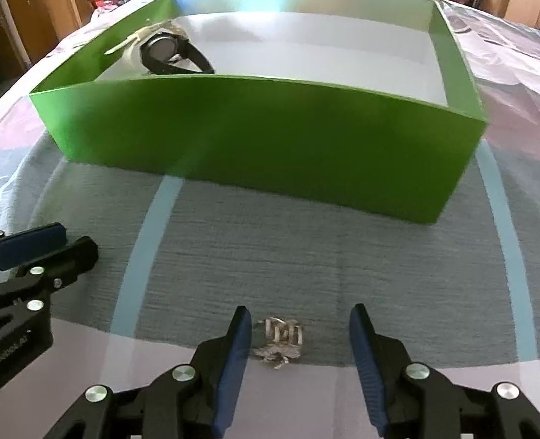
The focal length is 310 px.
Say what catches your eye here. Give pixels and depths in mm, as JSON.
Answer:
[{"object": "box", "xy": [256, 135], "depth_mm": 138}, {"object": "watch", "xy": [169, 52], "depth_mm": 237}]

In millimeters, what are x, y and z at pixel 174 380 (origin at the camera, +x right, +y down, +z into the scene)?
(-27, 42, 72)

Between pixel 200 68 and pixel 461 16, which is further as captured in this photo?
pixel 461 16

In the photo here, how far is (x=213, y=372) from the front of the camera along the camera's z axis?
0.078 meters

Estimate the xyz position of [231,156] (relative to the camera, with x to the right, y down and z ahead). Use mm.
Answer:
(-20, -32, 156)

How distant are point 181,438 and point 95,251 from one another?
133 millimetres

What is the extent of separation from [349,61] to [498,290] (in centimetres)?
22.6

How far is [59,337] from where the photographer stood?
13.3cm

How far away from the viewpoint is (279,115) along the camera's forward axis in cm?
12.5

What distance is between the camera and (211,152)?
15.8 cm

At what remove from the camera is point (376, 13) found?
0.227 m

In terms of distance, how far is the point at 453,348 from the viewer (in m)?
0.114

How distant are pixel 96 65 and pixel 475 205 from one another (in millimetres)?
306

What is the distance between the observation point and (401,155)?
0.396 ft

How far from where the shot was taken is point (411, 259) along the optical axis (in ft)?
0.467

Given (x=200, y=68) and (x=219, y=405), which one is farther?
(x=200, y=68)

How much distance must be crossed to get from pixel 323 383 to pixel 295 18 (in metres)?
0.303

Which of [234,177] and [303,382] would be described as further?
[234,177]
